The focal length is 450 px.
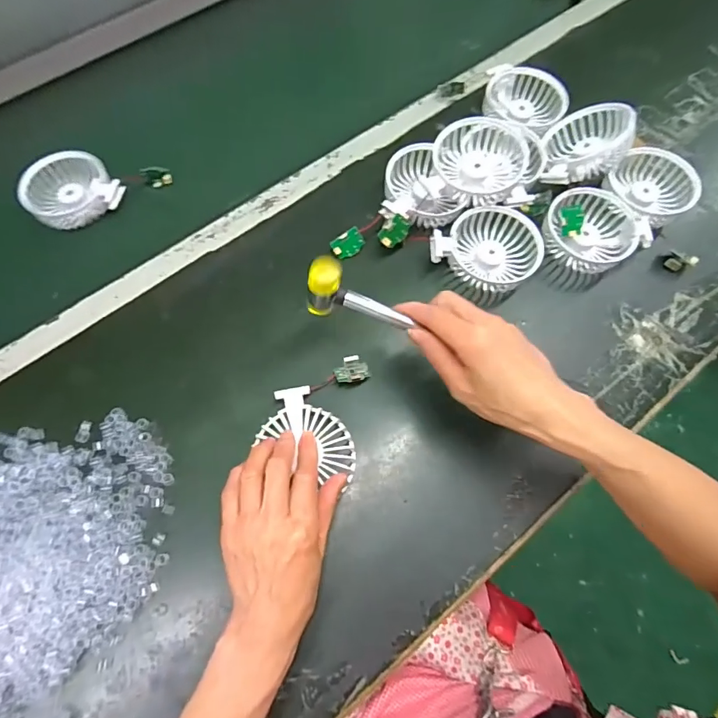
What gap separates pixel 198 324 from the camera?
1.385ft

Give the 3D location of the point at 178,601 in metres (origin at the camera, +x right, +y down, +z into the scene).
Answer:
(-0.144, 0.194, 0.351)

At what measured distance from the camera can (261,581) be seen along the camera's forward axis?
0.303 metres

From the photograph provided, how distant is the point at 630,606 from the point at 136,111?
134.9 centimetres

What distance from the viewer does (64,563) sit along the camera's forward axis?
0.341 meters

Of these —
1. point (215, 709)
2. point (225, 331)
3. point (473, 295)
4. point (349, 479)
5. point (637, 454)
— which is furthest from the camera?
point (473, 295)

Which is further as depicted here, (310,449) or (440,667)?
(440,667)

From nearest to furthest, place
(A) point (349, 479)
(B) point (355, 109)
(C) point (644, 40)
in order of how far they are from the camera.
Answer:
1. (A) point (349, 479)
2. (C) point (644, 40)
3. (B) point (355, 109)

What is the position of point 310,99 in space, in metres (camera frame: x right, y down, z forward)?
(-0.091, -0.476, 0.840)

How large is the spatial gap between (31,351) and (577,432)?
0.482 meters

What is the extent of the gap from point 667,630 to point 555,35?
1.128 m

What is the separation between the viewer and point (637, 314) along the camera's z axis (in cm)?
46.1

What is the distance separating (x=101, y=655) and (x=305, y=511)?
0.641ft

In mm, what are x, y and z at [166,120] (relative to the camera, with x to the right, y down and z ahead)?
(-323, -399, 761)

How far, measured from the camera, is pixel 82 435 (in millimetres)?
390

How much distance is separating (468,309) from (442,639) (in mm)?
315

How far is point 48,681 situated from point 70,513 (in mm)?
117

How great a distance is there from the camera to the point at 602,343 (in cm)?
45.1

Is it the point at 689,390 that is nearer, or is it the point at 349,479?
the point at 349,479

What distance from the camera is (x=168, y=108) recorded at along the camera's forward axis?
0.757m

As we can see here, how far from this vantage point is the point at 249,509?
0.313m

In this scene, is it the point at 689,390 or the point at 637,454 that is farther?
the point at 689,390

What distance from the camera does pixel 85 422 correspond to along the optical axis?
1.289ft
